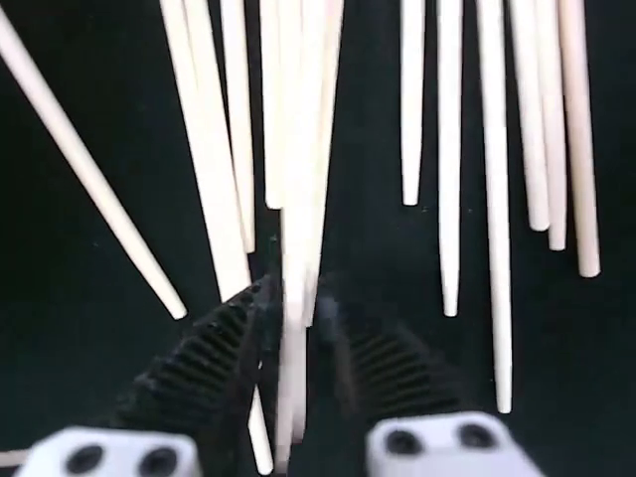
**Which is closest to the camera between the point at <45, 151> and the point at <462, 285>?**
The point at <45, 151>

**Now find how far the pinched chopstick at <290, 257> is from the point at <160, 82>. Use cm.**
6.1 cm

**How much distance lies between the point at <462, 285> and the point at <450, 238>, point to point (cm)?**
1.8 cm

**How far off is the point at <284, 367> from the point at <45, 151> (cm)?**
9.4 cm

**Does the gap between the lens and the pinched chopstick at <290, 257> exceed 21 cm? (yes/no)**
No

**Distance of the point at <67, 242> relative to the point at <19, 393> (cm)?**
6.0 cm

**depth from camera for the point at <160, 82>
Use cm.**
12.4 cm

